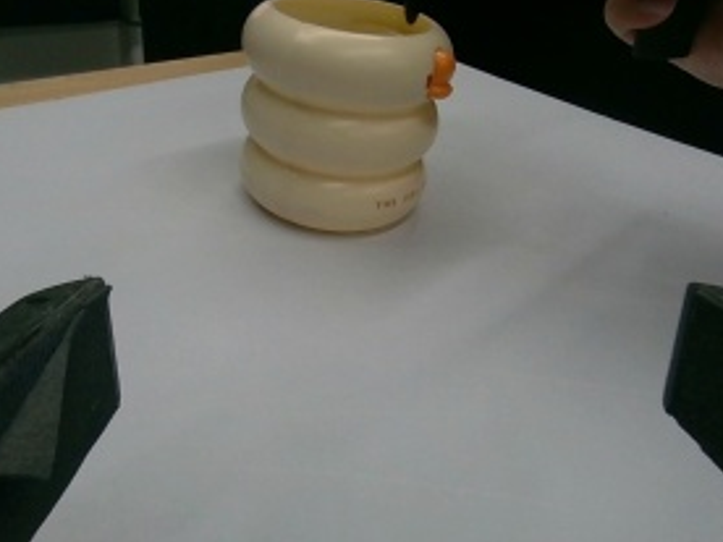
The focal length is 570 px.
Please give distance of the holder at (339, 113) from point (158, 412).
about 14.9 centimeters
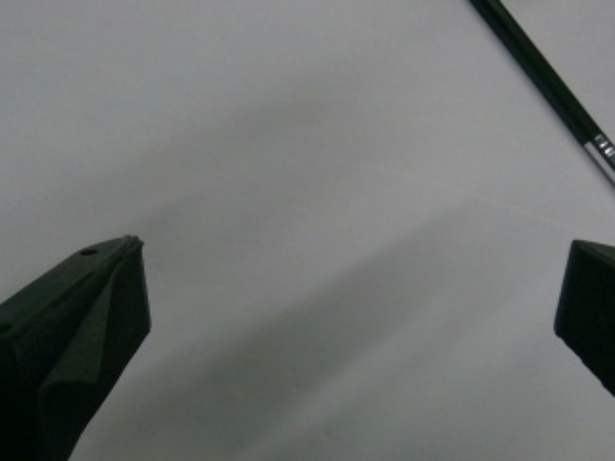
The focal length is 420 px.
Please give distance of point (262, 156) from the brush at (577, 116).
about 12.8 centimeters
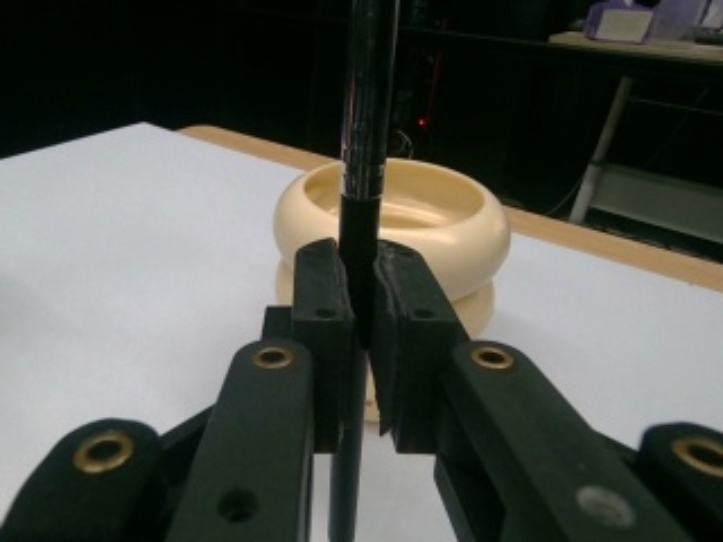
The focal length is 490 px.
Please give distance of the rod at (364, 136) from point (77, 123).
about 136.7 centimeters
